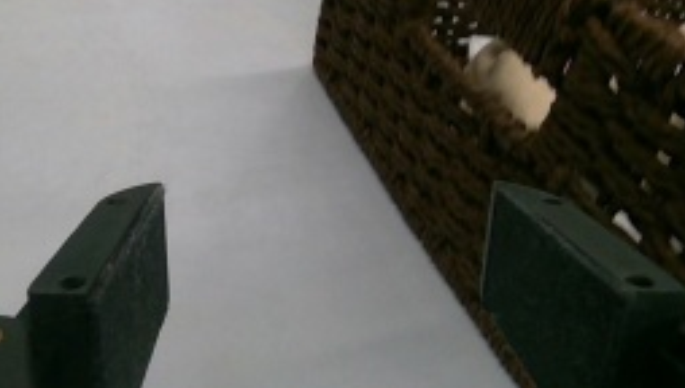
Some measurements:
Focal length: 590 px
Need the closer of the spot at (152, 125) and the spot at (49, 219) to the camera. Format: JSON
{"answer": "spot at (49, 219)"}
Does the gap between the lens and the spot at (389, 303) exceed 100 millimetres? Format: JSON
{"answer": true}
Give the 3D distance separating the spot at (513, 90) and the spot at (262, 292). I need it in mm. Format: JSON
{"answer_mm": 146}
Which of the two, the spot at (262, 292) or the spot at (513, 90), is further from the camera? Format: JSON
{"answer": "spot at (513, 90)"}
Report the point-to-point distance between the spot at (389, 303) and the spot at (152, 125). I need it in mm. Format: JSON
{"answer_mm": 146}
